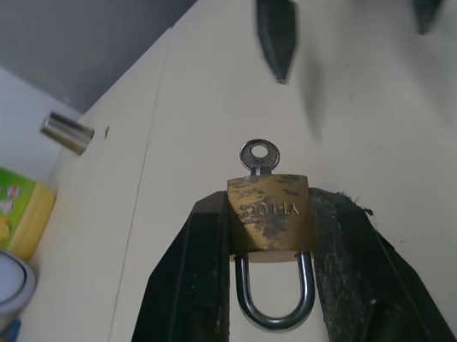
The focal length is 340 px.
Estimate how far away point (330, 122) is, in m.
0.207
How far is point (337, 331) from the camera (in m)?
0.070
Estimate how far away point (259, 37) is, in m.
0.162
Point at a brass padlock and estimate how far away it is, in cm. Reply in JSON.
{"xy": [273, 225], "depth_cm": 8.7}
